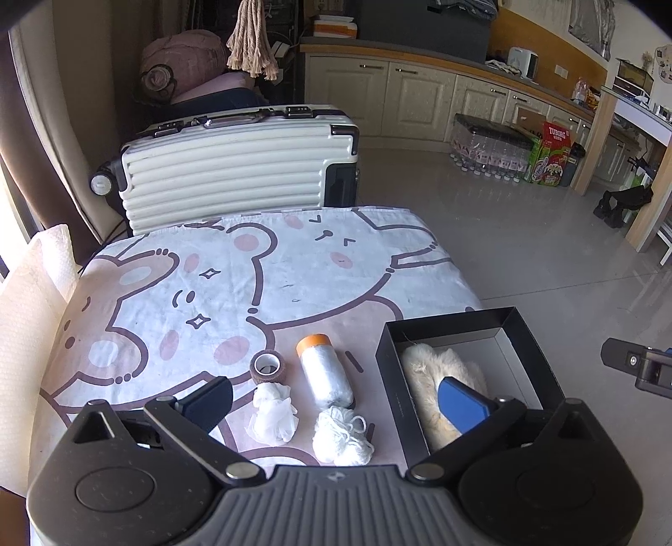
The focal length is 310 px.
The z-distance from the camera to the ribbed white suitcase @ (x=235, y=167) is 527 millimetres.
The z-distance from the camera to the point at (x=450, y=210) is 1031 millimetres.
The z-distance from the camera to the point at (x=131, y=254) is 518 millimetres.
The z-distance from the camera to the point at (x=411, y=245) is 571 millimetres.
The z-distance from the camera to the point at (x=494, y=374) is 389 millimetres.
The z-distance from the camera to the point at (x=295, y=53) is 945 millimetres.
The segment joining the point at (x=382, y=61) and the ribbed white suitcase @ (x=235, y=167) has a length of 1038 millimetres.
The z-distance from the camera to the point at (x=382, y=61) is 1046 millimetres.
